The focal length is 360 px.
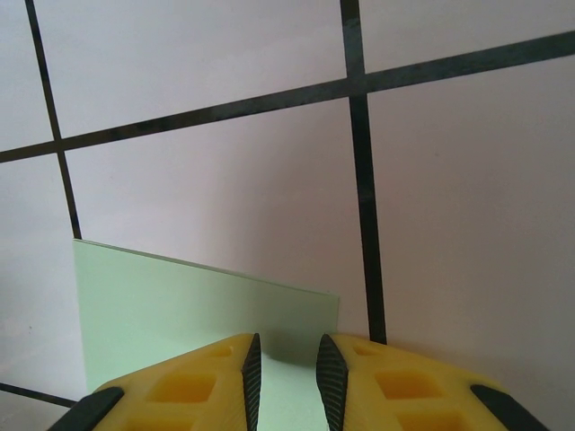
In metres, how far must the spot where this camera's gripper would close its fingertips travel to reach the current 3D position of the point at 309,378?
0.010

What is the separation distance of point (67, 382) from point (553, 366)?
0.162 m

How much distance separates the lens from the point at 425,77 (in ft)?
0.234

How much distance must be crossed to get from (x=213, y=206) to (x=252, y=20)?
1.87 inches

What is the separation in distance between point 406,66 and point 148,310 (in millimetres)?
102

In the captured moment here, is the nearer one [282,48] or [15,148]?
[282,48]

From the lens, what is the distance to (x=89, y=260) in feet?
0.400

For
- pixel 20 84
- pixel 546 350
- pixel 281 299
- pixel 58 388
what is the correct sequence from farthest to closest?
pixel 58 388 > pixel 20 84 > pixel 281 299 > pixel 546 350

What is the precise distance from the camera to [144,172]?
105 mm

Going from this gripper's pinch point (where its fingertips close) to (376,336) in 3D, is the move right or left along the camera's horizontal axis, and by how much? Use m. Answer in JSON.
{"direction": "right", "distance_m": 0.020}

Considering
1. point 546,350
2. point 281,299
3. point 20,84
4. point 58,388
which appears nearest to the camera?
point 546,350

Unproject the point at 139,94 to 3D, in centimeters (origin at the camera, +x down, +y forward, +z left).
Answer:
(-3.5, 10.0, 4.2)

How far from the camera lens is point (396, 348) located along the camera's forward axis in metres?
0.077

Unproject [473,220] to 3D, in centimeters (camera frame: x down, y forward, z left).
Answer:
(0.0, 7.3, -3.8)

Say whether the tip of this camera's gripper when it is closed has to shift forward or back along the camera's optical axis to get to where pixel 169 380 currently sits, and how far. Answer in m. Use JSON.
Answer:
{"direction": "back", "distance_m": 0.023}

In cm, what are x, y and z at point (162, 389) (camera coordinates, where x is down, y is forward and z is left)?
(3.3, 6.8, 2.4)

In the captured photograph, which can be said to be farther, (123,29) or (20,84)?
(20,84)

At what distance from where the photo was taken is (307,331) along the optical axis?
0.093 m

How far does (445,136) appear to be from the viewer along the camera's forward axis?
72 millimetres

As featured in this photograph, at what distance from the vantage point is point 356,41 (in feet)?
0.246

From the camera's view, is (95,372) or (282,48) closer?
(282,48)

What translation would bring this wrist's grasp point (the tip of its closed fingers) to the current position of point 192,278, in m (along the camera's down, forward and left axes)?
(-0.017, 0.012, 0.030)

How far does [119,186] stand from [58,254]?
1.69 inches

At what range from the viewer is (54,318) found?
136 mm

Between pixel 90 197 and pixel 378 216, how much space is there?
93mm

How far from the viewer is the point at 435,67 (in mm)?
70

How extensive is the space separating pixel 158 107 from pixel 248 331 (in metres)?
0.068
